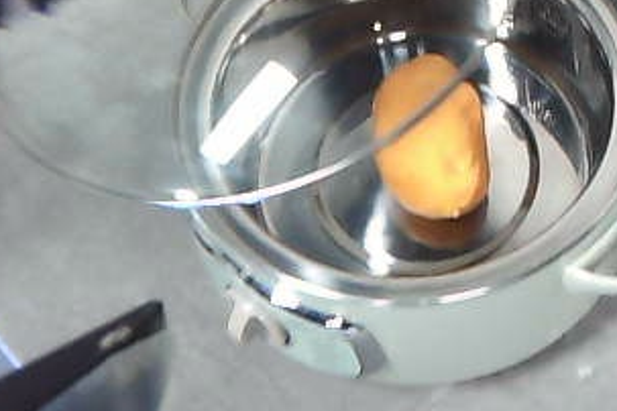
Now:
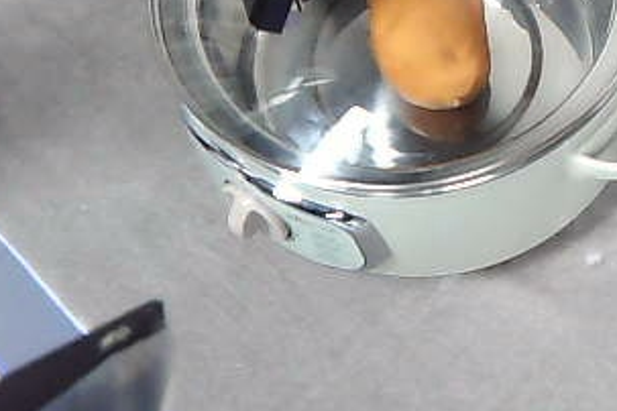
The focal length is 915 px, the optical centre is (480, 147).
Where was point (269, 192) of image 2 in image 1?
[267, 296]
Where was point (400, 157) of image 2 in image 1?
[397, 265]
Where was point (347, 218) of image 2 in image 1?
[346, 325]
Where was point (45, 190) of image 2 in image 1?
[41, 288]
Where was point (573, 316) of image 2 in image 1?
out of view
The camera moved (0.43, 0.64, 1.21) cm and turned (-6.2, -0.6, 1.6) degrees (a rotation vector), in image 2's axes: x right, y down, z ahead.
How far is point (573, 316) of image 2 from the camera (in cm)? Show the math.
In image 1: out of view, so can't triangulate
Depth ≈ 50.2 cm
